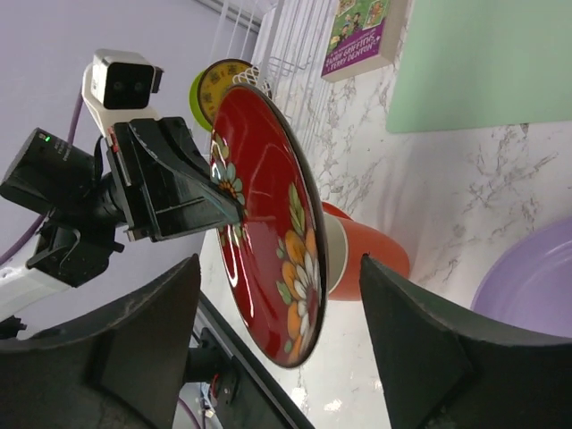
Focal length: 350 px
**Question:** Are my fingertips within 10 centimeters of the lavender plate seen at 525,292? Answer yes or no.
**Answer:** no

